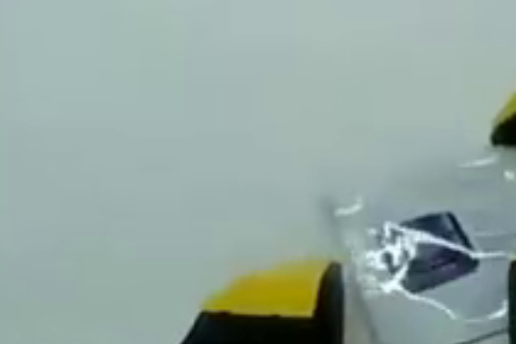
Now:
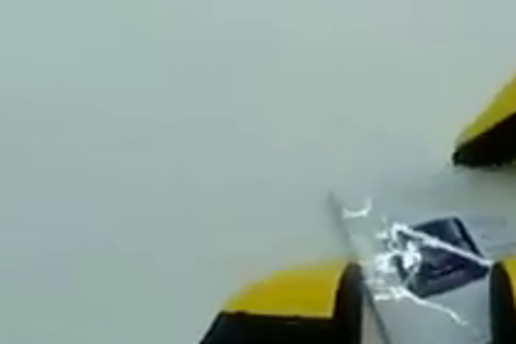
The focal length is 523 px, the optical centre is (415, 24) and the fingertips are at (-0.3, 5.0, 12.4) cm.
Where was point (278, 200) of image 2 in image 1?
[289, 200]
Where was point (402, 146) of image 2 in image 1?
[421, 138]
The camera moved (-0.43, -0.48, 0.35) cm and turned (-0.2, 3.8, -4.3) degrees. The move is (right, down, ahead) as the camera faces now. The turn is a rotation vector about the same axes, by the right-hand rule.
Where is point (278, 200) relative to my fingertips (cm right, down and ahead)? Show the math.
In image 1: (289, 200)
Lens distortion: too large to triangulate
Estimated depth ≈ 13.6 cm
Right of the camera ≈ -3.8 cm
Down from the camera ≈ 4.9 cm
From the fingertips = (right, down, depth) - fingertips = (-3.8, 4.9, 13.6) - (-0.3, 5.0, 12.4) = (-3.5, -0.1, 1.2) cm
Between the fingers? maybe
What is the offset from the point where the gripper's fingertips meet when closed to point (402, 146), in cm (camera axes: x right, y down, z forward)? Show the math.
In image 1: (421, 138)
Lens distortion: too large to triangulate
Estimated depth ≈ 16.4 cm
Right of the camera = (x - centre x) * depth / focal length = (402 - 415) * 16.4 / 523 = -0.4 cm
Down from the camera = (y - centre y) * depth / focal length = (146 - 24) * 16.4 / 523 = 3.8 cm
From the fingertips = (right, down, depth) - fingertips = (-0.4, 3.8, 16.4) - (-0.3, 5.0, 12.4) = (-0.1, -1.2, 4.0) cm
Between the fingers? no
